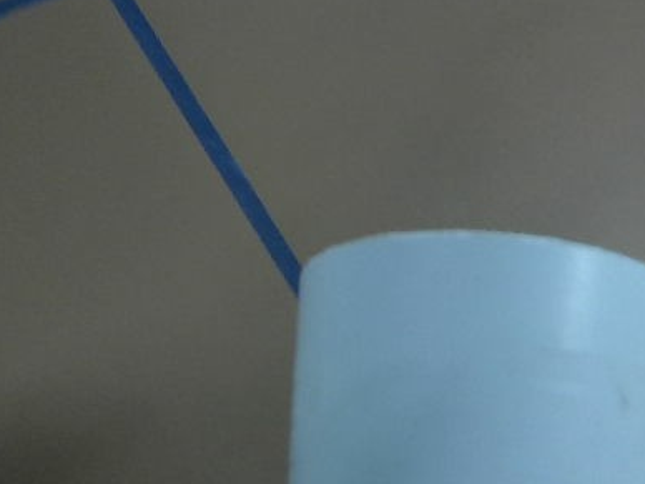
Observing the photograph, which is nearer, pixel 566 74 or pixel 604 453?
pixel 604 453

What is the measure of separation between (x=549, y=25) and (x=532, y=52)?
21 mm

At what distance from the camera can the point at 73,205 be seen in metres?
0.357

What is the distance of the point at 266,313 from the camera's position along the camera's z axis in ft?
1.177

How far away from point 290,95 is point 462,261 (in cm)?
29.3

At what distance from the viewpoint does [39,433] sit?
33.4 centimetres

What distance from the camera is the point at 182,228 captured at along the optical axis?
1.187 feet

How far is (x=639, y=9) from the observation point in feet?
1.417

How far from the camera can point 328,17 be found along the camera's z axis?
0.399m

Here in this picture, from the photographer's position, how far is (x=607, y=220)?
15.62 inches

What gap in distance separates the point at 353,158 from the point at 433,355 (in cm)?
28.5

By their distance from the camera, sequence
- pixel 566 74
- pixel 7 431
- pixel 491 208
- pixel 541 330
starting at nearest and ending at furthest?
pixel 541 330 → pixel 7 431 → pixel 491 208 → pixel 566 74

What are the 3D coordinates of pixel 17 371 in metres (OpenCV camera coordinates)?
(-0.127, 0.054, 0.338)

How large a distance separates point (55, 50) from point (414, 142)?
17.9 centimetres

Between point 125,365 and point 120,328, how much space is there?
0.016 meters

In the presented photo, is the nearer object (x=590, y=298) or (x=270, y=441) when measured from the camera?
(x=590, y=298)

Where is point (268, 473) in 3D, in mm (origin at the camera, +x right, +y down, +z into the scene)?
(-23, 100, 344)

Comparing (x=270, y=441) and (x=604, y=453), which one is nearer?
(x=604, y=453)

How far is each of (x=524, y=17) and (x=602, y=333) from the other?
1.150 feet

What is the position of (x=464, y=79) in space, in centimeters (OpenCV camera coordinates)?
(7.6, -8.7, 40.3)

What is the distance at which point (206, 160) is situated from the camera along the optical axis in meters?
0.371

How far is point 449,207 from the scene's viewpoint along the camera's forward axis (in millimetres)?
385

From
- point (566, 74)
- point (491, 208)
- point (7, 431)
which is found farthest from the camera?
point (566, 74)
